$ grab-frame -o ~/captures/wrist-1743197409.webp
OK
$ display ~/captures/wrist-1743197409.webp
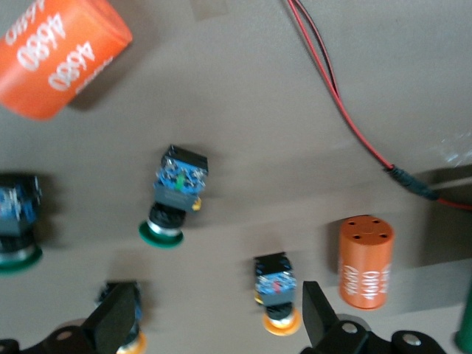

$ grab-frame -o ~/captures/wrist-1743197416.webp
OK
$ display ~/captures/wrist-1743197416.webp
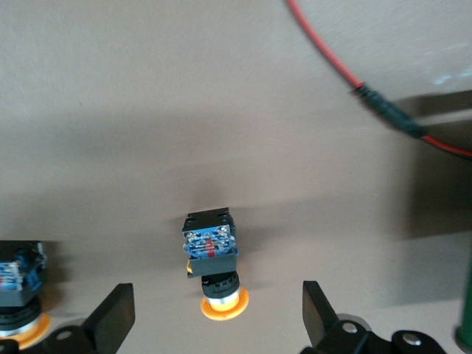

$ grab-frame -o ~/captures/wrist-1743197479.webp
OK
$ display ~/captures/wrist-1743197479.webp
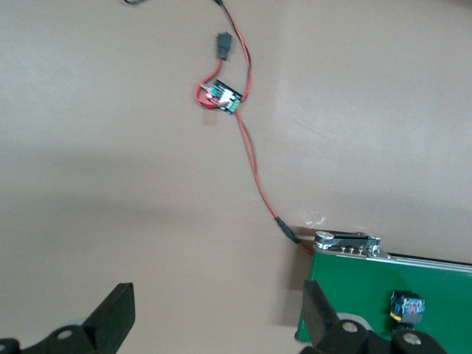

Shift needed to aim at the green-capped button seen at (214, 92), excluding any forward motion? Left by 2.6 centimeters, then up by 17.3 centimeters
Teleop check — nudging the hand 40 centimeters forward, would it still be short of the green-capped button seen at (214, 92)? No
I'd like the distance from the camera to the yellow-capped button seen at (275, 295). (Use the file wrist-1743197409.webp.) 27.1 centimeters
